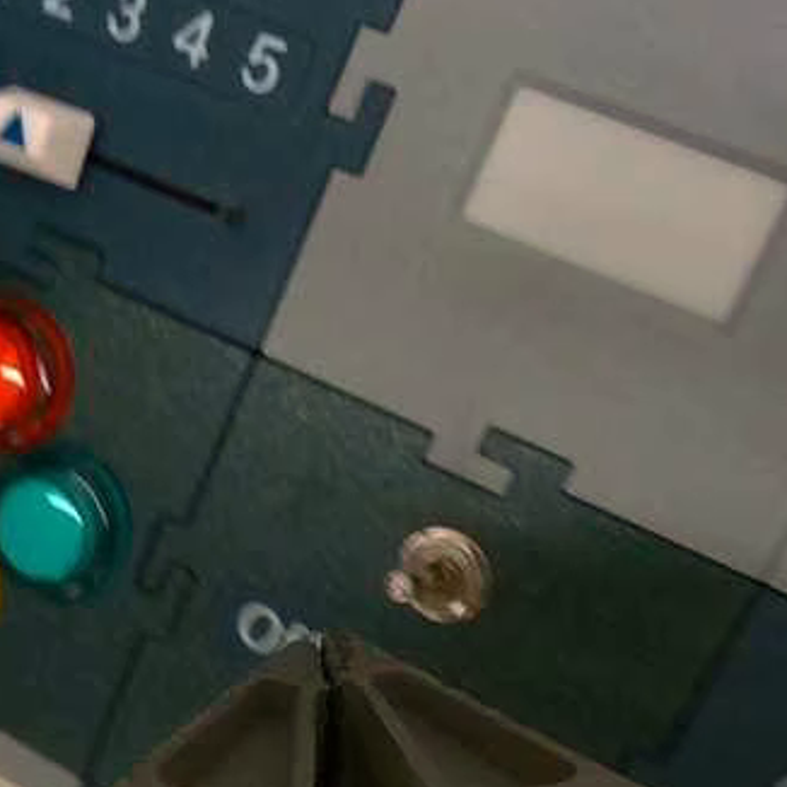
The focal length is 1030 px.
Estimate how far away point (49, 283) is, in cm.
21.3
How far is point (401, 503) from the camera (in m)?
0.197
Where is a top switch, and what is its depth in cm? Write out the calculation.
Position in the image: (438, 573)
Opposite edges: (399, 554), (488, 598)
Span in pixels = sqrt((488 - 399)**2 + (598 - 554)**2) = 99 px
True span ~ 1.9 cm
Depth = focal length * true span / span in pixels = 1030 * 1.9 / 99 = 19.8 cm
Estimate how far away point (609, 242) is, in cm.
18.1
